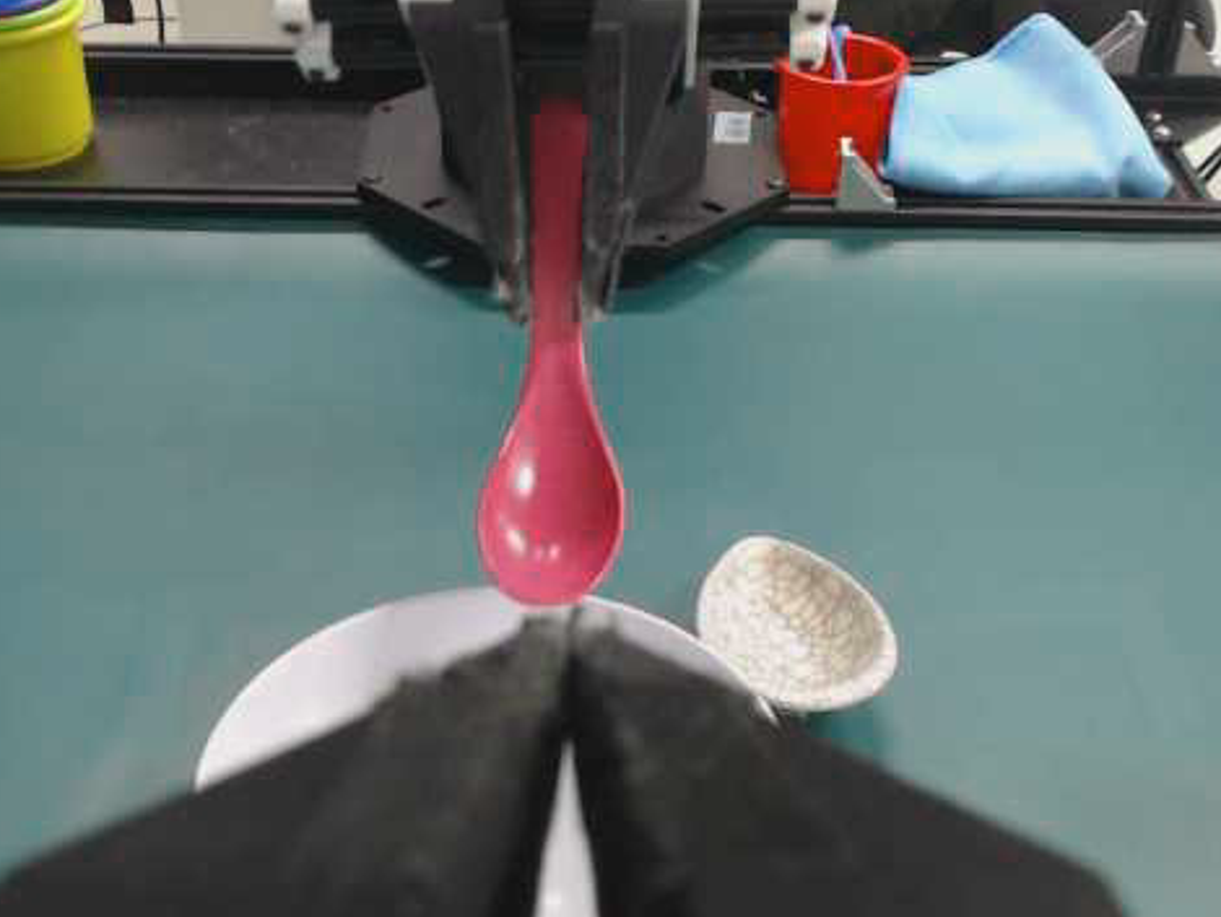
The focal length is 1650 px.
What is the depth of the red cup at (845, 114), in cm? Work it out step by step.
Actual size ≈ 5.1 cm
Opposite edges: (778, 114), (889, 114)
Size in pixels = 889 − 778 = 111 px
Depth = focal length × actual size ÷ size in pixels = 1650 × 5.1 ÷ 111 = 75.8 cm
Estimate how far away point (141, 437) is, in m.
0.607
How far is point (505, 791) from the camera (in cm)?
8.8
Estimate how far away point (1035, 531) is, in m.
0.577
